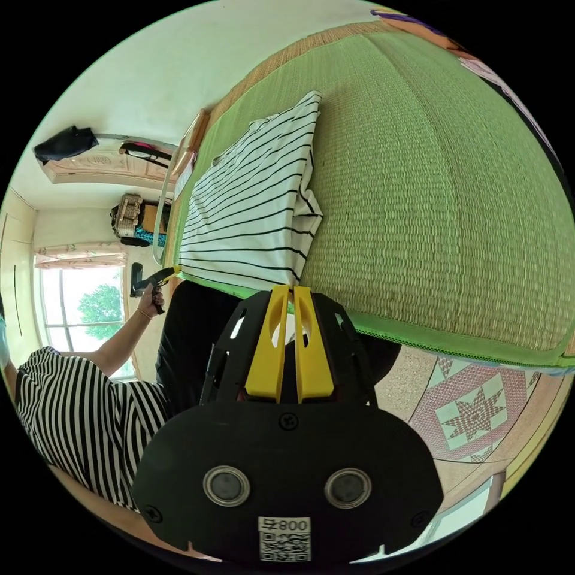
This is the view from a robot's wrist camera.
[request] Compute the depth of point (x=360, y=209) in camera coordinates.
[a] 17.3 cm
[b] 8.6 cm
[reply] a
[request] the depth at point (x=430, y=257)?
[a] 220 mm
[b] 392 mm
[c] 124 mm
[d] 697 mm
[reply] c
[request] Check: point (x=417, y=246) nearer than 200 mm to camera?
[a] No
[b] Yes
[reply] b
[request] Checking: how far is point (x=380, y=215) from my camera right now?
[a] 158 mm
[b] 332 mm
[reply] a
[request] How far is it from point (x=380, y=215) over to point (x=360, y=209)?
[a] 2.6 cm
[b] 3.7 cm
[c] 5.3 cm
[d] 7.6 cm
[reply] a
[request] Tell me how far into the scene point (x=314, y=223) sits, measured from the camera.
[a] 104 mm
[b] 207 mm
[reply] b
